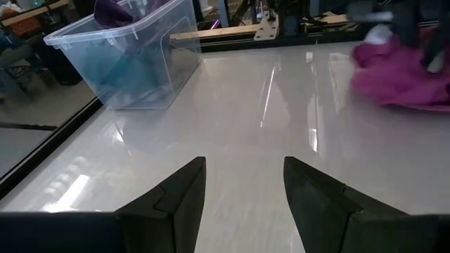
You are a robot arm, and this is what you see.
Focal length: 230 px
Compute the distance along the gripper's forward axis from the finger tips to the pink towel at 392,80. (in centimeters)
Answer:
Looks like 20.0 centimeters.
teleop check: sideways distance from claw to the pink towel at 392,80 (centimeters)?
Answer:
For the pink towel at 392,80: 20.4 centimeters right.
